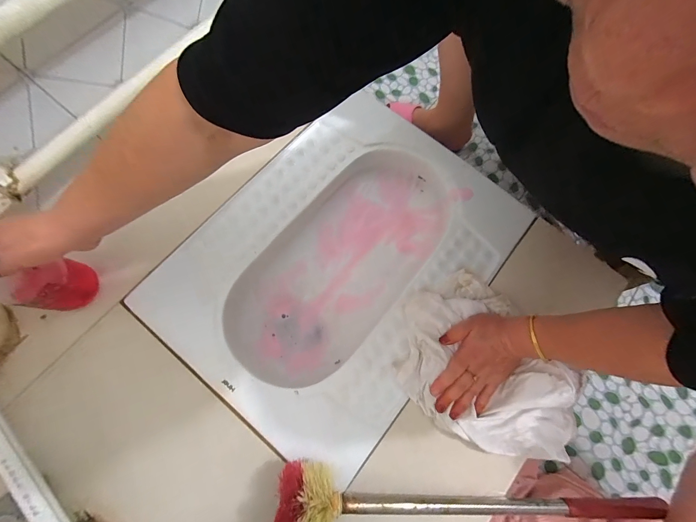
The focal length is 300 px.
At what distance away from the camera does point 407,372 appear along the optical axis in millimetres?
443

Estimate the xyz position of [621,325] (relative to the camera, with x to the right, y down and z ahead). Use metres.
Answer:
(0.283, 0.067, 0.312)

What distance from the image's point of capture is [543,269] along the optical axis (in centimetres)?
58.3

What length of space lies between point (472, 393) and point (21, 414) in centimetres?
63.9

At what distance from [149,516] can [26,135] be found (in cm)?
53.9

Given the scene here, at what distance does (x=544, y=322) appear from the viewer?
0.39 meters

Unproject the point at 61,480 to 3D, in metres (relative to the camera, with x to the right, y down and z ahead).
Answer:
(-0.390, 0.299, 0.411)

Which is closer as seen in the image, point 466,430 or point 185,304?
point 466,430

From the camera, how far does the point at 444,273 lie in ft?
1.67

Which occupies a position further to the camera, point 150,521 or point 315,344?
point 315,344

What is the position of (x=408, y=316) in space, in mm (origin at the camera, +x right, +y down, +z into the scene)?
(95, 87, 471)

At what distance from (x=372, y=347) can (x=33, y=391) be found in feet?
1.62

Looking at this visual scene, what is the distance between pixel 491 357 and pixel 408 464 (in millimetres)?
199

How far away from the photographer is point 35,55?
36.1cm

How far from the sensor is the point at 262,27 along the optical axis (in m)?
0.24

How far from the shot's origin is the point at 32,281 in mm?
368

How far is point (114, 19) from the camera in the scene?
15.40 inches

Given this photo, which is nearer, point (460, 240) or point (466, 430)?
point (466, 430)

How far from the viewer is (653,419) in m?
0.57

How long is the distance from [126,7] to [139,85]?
0.310 ft

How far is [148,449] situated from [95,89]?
0.52m
